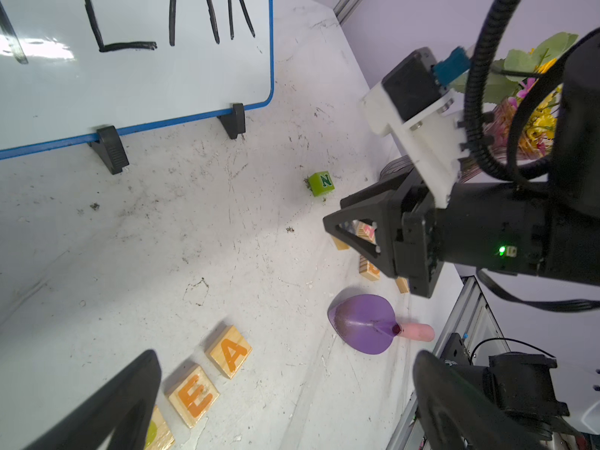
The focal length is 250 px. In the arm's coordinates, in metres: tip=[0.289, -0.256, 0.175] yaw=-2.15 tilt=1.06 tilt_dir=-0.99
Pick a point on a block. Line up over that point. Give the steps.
Block: pixel (229, 350)
Going straight down, the gripper lands at: (180, 359)
Error right in the picture: about 0.037 m
Error up in the picture: about 0.006 m
Picture right, in the arm's axes = (cos(yaw), sin(yaw)) = (cos(-2.15), sin(-2.15)) = (-0.547, -0.837)
Picture up, in the arm's axes = (-sin(yaw), cos(yaw)) = (0.837, -0.547)
Move = error right * picture right + error up * picture up = 0.037 * (-0.547, -0.837) + 0.006 * (0.837, -0.547) = (-0.015, -0.034) m
Target = tip + move = (0.289, -0.256) + (-0.015, -0.034) = (0.274, -0.290) m
Length of the move = sqrt((-0.015)^2 + (-0.034)^2) = 0.037 m
Lined up to begin with (within 0.02 m)? 0.037 >= 0.02, so no
